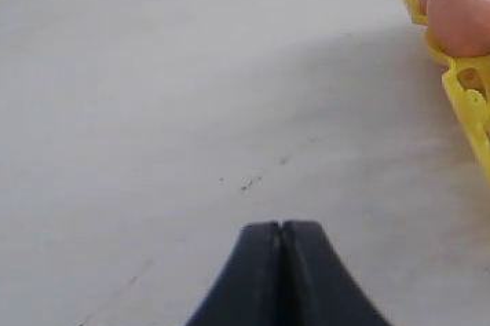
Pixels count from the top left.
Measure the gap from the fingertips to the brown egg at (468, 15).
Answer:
26.7 cm
